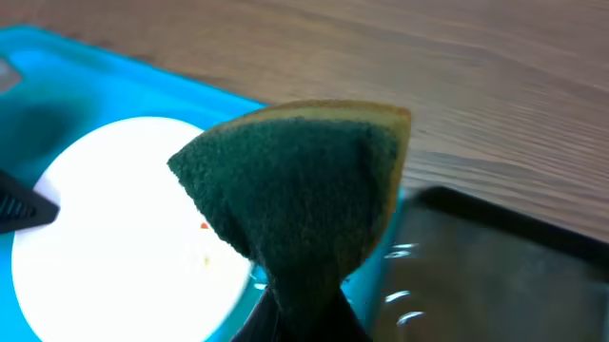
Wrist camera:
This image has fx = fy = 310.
**Question:** Check: the dark green sponge located at (295, 180) nearer than 4 centimetres to camera?
**Answer:** no

**Question:** How far does the plate located at (114, 210) lie from the point of view of this shot?
**Answer:** 25.4 centimetres

**Question:** So how far away from us is point (18, 105) in this picture?
**Answer:** 28.4 centimetres

**Question:** When you look at this photo, can you tell me which of the two, point (457, 43) or point (537, 326), is positioned farther away from the camera that took it?
**Answer:** point (457, 43)

**Question:** Depth estimate for point (146, 225), please.
**Answer:** 25.1 centimetres

